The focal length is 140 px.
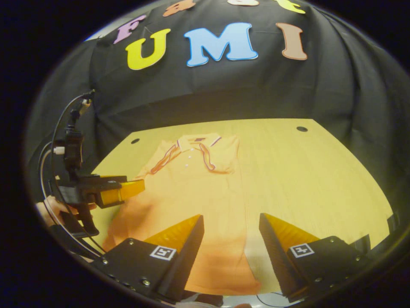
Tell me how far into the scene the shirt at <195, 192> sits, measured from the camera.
~31.6 centimetres
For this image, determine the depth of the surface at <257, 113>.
~64.3 centimetres
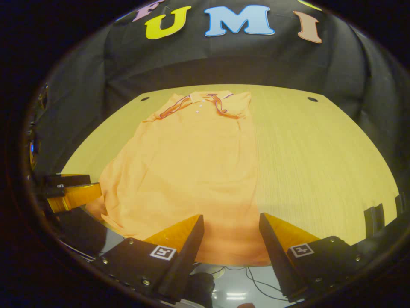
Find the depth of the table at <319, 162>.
~20.0 centimetres
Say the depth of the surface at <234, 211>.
~16.9 centimetres
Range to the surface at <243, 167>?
~22.2 centimetres
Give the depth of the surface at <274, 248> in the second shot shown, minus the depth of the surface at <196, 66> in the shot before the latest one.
-48.0 centimetres
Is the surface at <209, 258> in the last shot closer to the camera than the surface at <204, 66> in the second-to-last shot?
yes
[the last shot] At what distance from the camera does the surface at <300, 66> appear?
~43.5 centimetres
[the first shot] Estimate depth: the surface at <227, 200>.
~28.0 centimetres
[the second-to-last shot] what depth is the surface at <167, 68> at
~57.6 centimetres
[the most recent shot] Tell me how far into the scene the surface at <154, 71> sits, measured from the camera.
~64.5 centimetres
